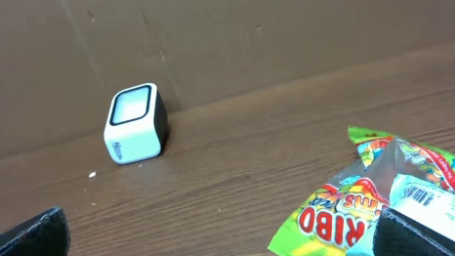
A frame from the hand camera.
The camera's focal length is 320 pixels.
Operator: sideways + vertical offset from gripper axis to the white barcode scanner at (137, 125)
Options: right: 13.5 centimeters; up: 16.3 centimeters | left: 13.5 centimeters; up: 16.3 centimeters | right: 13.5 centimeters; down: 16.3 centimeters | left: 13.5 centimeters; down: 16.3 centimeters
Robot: left: 13.5 centimeters; down: 16.3 centimeters
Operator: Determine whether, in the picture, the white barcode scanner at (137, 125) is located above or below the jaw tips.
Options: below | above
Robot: above
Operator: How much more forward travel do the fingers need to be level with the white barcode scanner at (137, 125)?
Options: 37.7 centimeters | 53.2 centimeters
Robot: 37.7 centimeters
